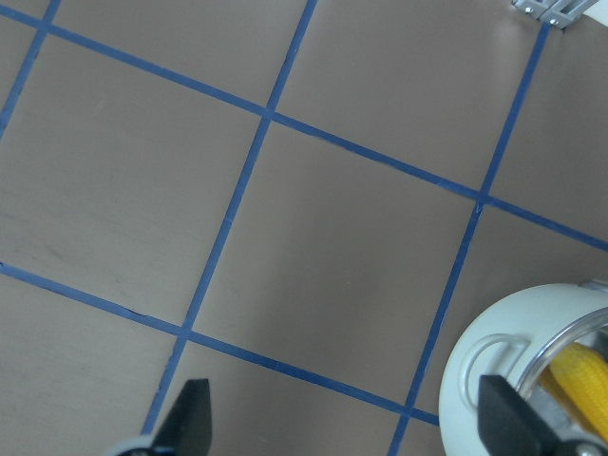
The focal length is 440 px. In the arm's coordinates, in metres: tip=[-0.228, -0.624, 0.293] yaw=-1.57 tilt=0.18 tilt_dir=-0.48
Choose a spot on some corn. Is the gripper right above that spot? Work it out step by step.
Corn: at (579, 370)
Spot straight below the gripper: (295, 300)
Error right in the picture: about 0.244 m
Error up in the picture: about -0.055 m
Picture right, in the arm's axes = (cos(yaw), sin(yaw)) = (cos(-1.57), sin(-1.57)) = (0.001, -1.000)
Picture up, in the arm's axes = (-sin(yaw), cos(yaw)) = (1.000, 0.001)
Move = error right * picture right + error up * picture up = 0.244 * (0.001, -1.000) + (-0.055) * (1.000, 0.001) = (-0.055, -0.244) m
Target = tip + move = (-0.228, -0.624) + (-0.055, -0.244) = (-0.283, -0.868) m
Length of the move = sqrt((-0.055)^2 + (-0.244)^2) = 0.250 m
Lined up (within 0.02 m)? 0.250 >= 0.02, so no
